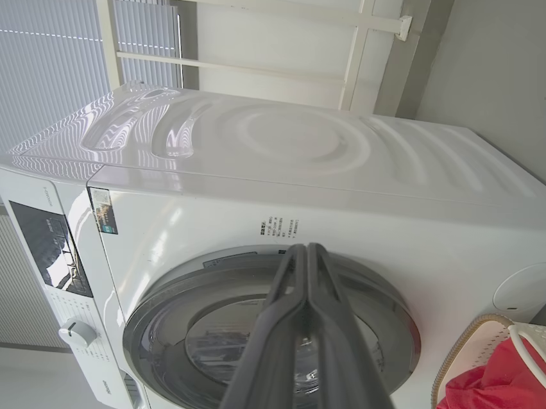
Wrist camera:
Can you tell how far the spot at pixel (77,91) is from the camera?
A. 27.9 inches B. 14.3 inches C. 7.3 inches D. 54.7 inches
D.
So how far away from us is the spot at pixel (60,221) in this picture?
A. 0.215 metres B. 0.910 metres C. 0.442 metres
C.
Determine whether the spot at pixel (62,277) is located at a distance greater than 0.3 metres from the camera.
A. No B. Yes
B.
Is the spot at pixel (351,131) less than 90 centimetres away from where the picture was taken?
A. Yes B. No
A.
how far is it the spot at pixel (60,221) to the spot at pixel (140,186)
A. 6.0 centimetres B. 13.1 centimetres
B.
